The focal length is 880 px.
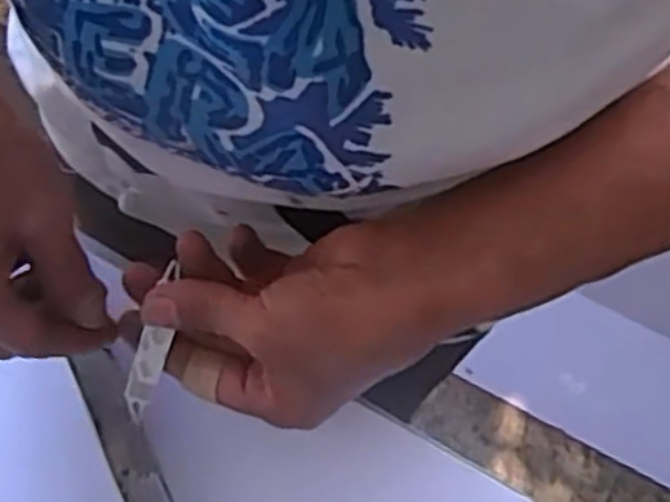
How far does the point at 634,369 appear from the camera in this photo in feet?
4.257

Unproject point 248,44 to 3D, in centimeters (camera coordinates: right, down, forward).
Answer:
(-2.8, -6.5, 27.4)

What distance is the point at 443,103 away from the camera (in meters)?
0.311

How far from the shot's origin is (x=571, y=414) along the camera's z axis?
131.6cm

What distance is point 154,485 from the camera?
0.447m

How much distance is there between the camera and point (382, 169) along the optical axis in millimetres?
332

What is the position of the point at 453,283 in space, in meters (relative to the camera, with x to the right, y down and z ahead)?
(0.043, 0.011, 0.357)

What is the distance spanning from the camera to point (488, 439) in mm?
1307

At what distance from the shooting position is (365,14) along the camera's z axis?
281 mm

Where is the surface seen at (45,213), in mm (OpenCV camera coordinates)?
(-113, -14, 330)

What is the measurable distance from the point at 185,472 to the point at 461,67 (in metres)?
0.257

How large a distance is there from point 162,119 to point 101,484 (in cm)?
21.4

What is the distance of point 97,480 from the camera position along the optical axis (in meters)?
0.451

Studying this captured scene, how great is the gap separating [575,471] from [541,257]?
1.027 metres

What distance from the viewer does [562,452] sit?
1317 millimetres

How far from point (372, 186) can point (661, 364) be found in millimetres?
1041
